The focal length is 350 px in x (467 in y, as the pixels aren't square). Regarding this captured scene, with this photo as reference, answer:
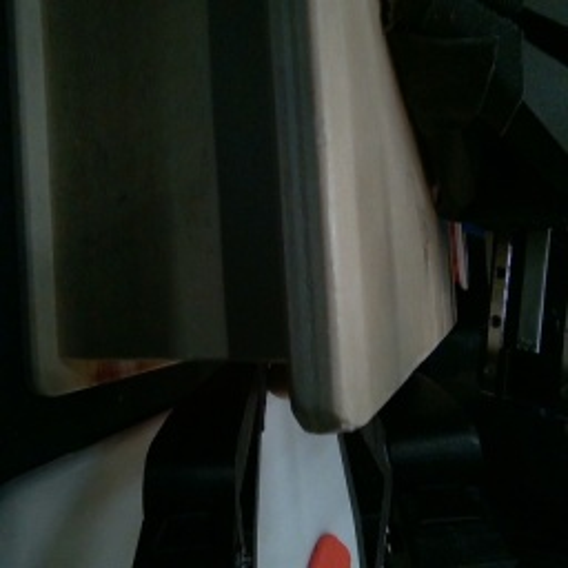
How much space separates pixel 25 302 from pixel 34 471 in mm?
43

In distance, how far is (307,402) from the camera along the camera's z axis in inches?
2.24

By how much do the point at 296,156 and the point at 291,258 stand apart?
12 millimetres

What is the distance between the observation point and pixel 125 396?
0.143 meters

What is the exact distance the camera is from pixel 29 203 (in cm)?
10.6

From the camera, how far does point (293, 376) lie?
5.8 cm

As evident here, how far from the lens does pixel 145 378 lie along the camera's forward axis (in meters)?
0.152

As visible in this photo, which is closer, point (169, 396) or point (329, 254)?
point (329, 254)

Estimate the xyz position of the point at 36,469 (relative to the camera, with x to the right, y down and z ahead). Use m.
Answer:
(-0.085, 0.046, 0.116)

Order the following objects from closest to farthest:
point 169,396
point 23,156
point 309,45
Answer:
point 309,45, point 23,156, point 169,396

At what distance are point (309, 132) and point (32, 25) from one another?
103 mm

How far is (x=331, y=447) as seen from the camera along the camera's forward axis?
0.927ft

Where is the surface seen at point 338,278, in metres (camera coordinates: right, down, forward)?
(0.008, -0.001, 0.055)

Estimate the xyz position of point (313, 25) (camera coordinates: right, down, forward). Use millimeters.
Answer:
(4, -31, 55)

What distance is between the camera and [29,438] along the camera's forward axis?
115mm

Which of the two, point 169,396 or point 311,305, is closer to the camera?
point 311,305

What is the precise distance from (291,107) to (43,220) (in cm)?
9.2

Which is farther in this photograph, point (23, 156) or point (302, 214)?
point (23, 156)

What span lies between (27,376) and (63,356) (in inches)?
0.49

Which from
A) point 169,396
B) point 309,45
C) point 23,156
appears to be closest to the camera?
point 309,45

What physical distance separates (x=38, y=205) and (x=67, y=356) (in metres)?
0.036

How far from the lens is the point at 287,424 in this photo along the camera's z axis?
0.233 meters

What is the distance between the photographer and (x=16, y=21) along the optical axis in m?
0.104
